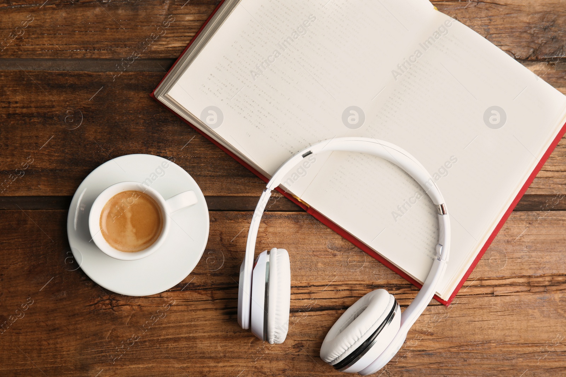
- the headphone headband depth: 14.2 inches
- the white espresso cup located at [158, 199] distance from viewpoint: 13.2 inches
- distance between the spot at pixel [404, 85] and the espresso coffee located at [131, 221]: 10.8 inches
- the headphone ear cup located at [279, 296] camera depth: 13.0 inches
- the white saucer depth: 14.3 inches
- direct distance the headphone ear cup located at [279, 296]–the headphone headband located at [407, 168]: 6.0 inches
